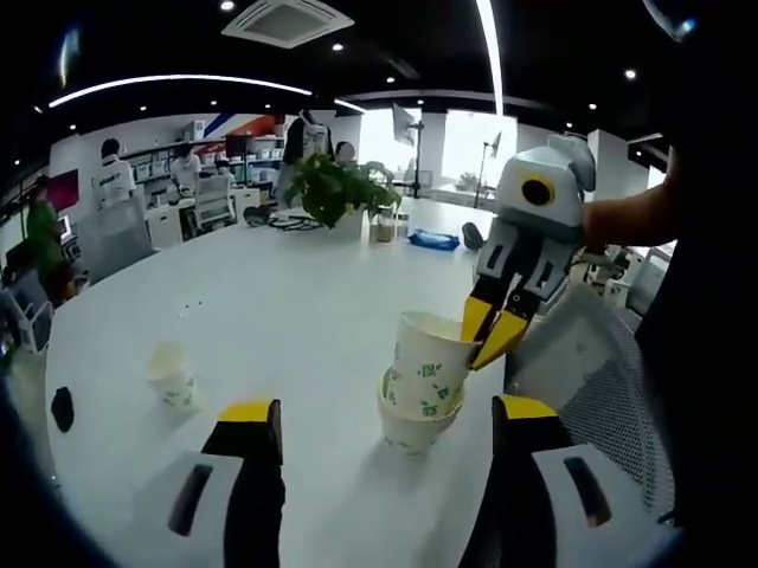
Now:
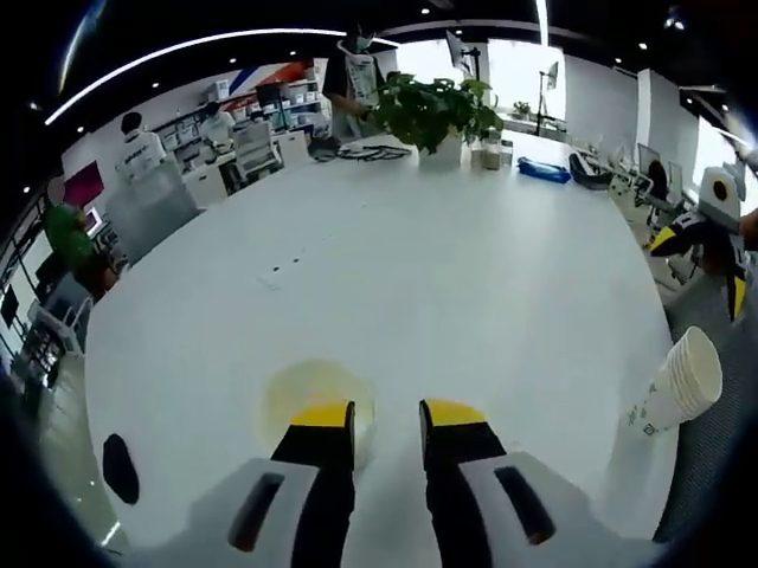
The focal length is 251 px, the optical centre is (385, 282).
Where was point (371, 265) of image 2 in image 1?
[240, 312]
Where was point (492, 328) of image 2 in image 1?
[293, 358]
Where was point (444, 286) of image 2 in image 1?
[277, 330]
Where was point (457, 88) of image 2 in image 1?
[359, 170]
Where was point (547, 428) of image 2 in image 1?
[304, 427]
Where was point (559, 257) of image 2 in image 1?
[388, 314]
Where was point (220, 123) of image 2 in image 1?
[189, 166]
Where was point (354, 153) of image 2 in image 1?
[280, 221]
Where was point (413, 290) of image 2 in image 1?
[257, 330]
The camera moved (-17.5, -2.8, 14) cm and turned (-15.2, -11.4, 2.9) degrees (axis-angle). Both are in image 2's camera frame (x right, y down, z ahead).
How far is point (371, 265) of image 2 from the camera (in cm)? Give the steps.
Same point in image 1: (240, 312)
Lens distortion: too large to triangulate
Estimated depth ≈ 34.6 cm
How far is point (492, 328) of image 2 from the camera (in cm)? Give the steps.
Same point in image 1: (293, 358)
Lens distortion: too large to triangulate
Estimated depth ≈ 24.7 cm
